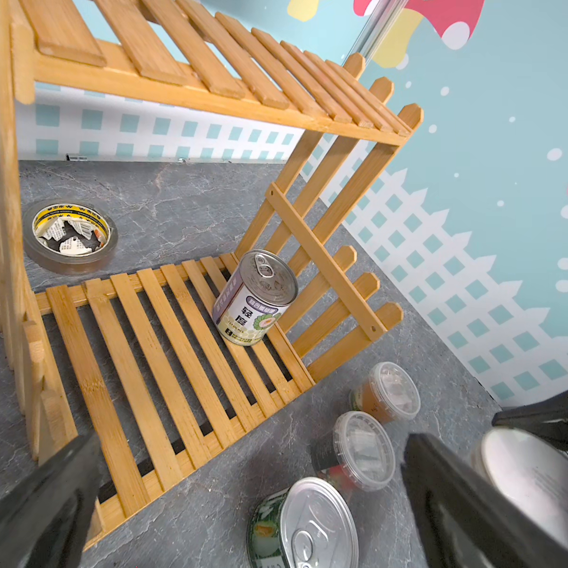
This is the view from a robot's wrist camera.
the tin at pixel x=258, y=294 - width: 67 mm.
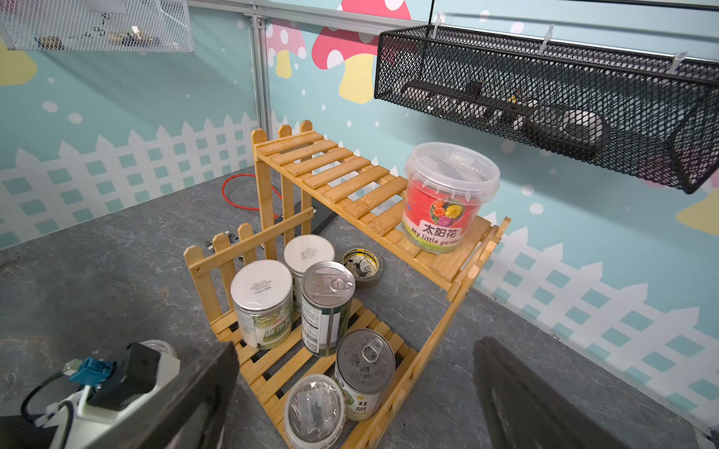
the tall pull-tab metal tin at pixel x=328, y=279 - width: 64 mm.
